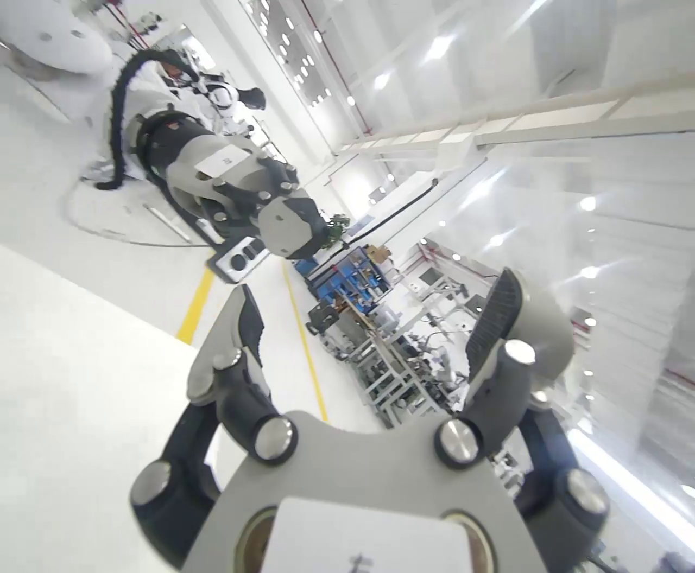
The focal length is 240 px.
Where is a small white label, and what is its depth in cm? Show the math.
Location: (222, 160)
Opposite edges: (203, 172), (240, 149)
Size in pixels = √((240 − 203)² + (172 − 149)²) = 44 px
Real size ≈ 3.7 cm
Distance from the camera = focal length × real size ÷ size in pixels = 240 × 3.7 ÷ 44 = 20.2 cm
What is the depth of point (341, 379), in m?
3.378
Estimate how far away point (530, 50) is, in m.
5.232
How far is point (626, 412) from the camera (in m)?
8.982
